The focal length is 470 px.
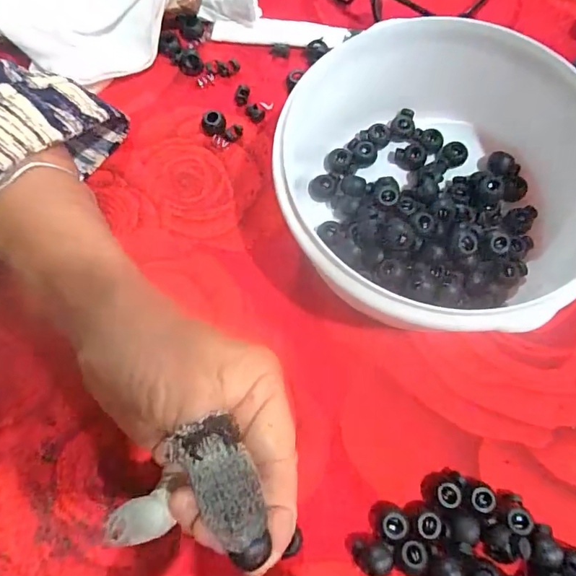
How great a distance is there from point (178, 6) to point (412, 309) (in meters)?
0.265

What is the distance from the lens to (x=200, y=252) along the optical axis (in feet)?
0.943

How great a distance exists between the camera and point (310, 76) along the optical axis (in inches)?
9.54

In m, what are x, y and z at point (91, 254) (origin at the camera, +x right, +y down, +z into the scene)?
(-0.091, -0.016, 0.225)

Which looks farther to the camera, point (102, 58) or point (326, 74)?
point (102, 58)

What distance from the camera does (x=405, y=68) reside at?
0.263 m

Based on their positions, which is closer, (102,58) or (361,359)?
(361,359)

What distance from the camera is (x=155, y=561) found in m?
0.241

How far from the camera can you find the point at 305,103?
25.6 centimetres

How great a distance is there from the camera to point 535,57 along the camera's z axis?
0.228 m

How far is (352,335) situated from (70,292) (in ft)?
0.474

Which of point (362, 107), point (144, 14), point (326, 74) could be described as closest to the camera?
point (326, 74)

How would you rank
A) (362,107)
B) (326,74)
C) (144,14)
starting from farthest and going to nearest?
(144,14)
(362,107)
(326,74)

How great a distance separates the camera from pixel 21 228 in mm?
234

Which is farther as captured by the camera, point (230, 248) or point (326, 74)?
point (230, 248)

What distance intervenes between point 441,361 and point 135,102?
256mm

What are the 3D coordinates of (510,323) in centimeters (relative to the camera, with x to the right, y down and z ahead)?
(9.3, 1.4, 19.3)

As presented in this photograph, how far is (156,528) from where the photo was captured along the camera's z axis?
195mm

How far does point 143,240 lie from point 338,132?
13.7 cm

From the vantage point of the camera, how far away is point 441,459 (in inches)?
9.81

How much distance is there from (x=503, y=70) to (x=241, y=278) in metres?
0.189

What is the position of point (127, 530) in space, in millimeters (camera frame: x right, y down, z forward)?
(-59, 90, 186)

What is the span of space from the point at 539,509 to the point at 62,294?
25.5 centimetres
